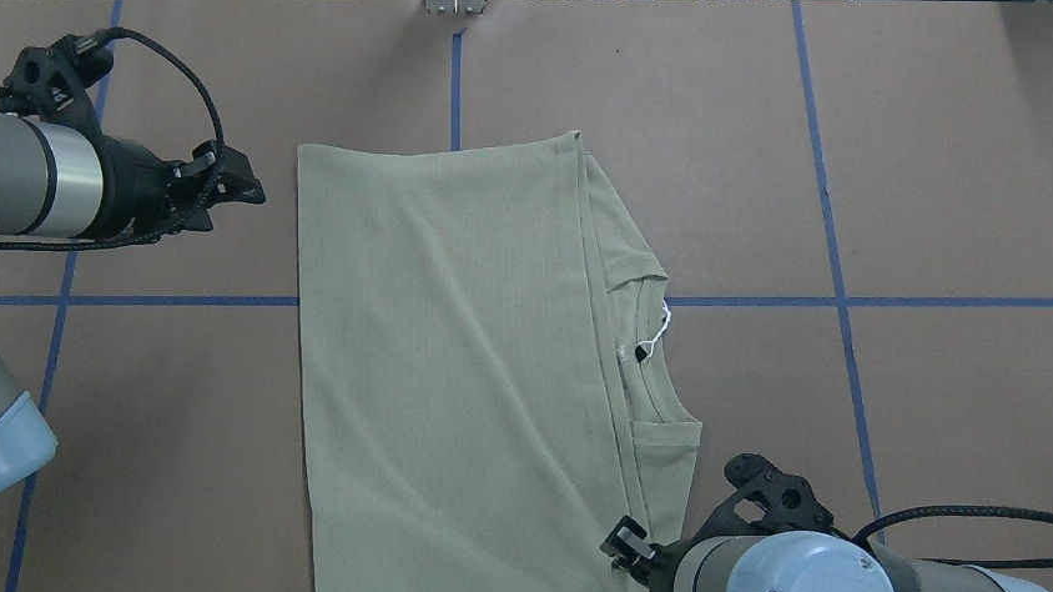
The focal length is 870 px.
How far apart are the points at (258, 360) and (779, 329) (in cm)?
52.8
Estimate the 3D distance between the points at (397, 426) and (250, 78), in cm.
45.8
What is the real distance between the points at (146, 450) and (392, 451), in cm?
23.6
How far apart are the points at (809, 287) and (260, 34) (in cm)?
68.6
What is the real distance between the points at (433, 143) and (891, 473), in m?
0.587
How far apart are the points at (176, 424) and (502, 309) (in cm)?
34.2
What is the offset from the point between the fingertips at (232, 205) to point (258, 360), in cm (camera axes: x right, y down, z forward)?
-0.3, 13.1, 10.5
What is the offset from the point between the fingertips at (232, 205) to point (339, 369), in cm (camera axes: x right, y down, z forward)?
8.1, 14.0, 8.7
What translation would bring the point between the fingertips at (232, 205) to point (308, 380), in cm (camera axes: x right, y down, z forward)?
4.8, 15.1, 9.7
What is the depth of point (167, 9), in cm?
102.1
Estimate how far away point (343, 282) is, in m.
0.890
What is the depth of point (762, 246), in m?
0.928
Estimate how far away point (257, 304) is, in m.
0.894
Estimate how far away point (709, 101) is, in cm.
98.8
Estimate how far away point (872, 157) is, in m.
0.971
